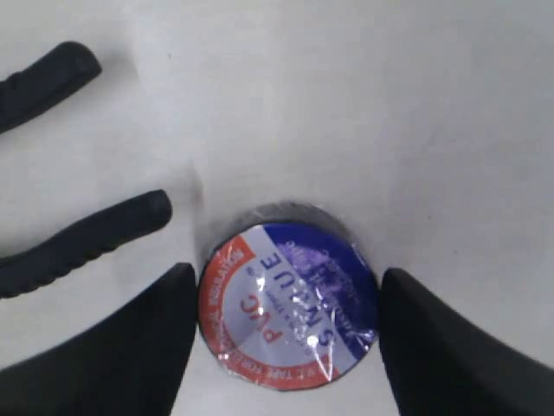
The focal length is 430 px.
Along the camera's viewing axis, the spot at pixel <92, 142> is 0.128 m out.
Along the camera's viewing axis, the spot at pixel <455, 20> is 0.116 m out.
Along the camera's viewing axis, the tape roll located at <291, 299> is 0.120 m out.
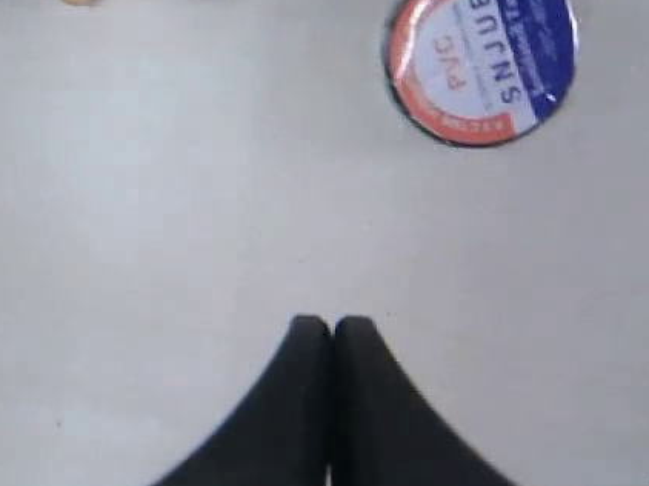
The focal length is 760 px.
Along the camera's viewing axis, the tape roll located at <482, 51> is 0.208 m out.
Along the camera's viewing axis, the spot at pixel <77, 71> is 0.223 m out.
Along the camera's viewing axis, the spot at pixel <577, 166> is 0.229 m out.
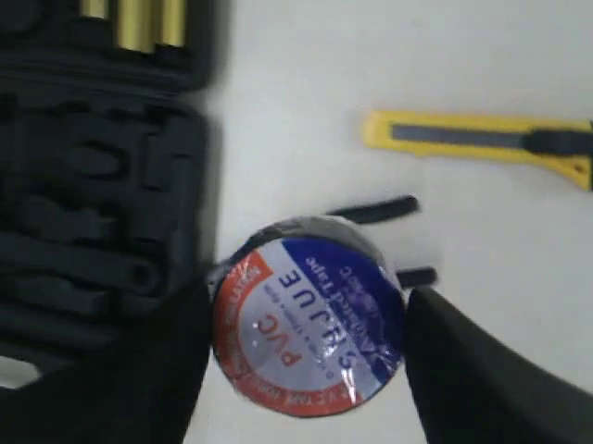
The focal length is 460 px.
Along the camera's viewing axis, the pliers located at <374, 212> is 0.269 m out.
Along the camera's viewing axis, the utility knife located at <477, 140> is 0.266 m out.
Along the camera's viewing axis, the spot at pixel <117, 321> is 0.298 m out.
